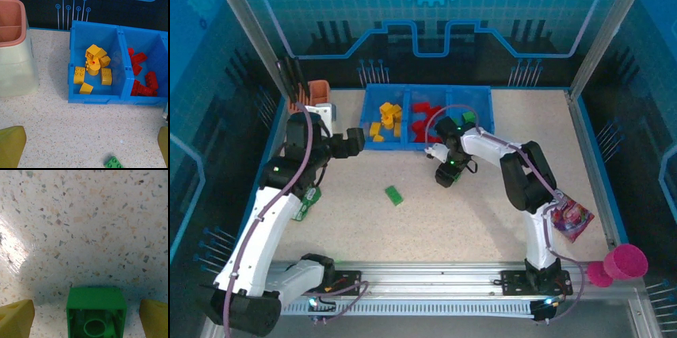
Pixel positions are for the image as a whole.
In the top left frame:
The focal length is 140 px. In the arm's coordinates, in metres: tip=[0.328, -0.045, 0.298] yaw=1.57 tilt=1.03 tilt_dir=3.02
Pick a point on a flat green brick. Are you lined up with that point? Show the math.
Flat green brick: pixel (113, 162)
Spot straight below the gripper: (69, 157)
Offset right in the picture ≈ 0.105 m
Offset up in the picture ≈ -0.012 m
Picture right, in the arm's axes = (cos(yaw), sin(yaw)) = (cos(1.57), sin(1.57)) = (0.001, 1.000)
Picture up, in the arm's axes = (-sin(yaw), cos(yaw)) = (-1.000, 0.001)
Move = offset right * picture right + offset up * picture up = 0.105 * (0.001, 1.000) + (-0.012) * (-1.000, 0.001) = (0.012, 0.105) m
New position = tip + move = (0.328, -0.045) + (0.012, 0.105) = (0.340, 0.060) m
Length of the move = sqrt(0.012^2 + 0.105^2) = 0.106 m
Lined up (within 0.02 m)? 0.106 >= 0.02, so no
